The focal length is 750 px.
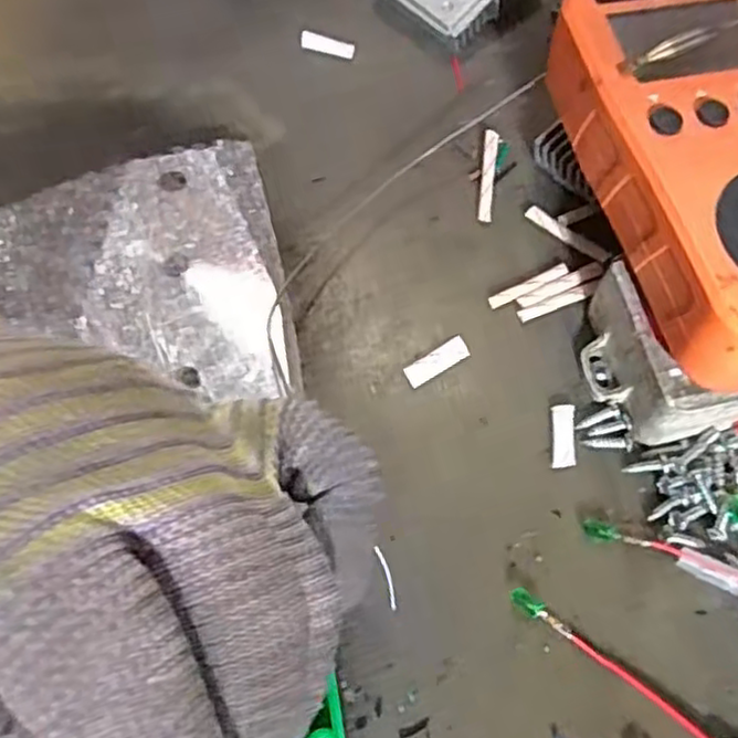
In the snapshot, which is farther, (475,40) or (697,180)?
(475,40)

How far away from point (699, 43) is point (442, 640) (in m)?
0.183

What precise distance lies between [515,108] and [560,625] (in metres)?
0.186

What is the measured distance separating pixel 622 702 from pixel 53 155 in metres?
0.258

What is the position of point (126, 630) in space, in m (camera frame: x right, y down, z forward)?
(-0.032, 0.035, 0.104)

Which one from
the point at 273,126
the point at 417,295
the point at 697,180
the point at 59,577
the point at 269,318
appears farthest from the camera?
the point at 273,126

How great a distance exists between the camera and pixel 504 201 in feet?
0.871

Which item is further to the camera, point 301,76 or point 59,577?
point 301,76

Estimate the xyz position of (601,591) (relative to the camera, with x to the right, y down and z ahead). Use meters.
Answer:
(0.067, 0.064, 0.212)

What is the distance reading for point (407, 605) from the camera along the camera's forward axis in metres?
0.210

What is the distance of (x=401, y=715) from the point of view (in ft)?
0.657

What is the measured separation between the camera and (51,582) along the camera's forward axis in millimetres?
102

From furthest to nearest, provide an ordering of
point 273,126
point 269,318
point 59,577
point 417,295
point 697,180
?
point 273,126, point 417,295, point 269,318, point 697,180, point 59,577

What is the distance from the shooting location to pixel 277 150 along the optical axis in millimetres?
273

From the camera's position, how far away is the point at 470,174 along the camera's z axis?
0.270 m

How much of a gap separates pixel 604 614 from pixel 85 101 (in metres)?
0.252

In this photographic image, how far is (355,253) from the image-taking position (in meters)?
0.255

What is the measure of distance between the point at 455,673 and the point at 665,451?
0.090 meters

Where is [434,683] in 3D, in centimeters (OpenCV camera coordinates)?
(1.8, 8.5, 20.3)

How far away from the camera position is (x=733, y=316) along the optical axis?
0.170 m

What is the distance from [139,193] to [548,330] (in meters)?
0.139

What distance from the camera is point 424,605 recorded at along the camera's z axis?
0.691 ft
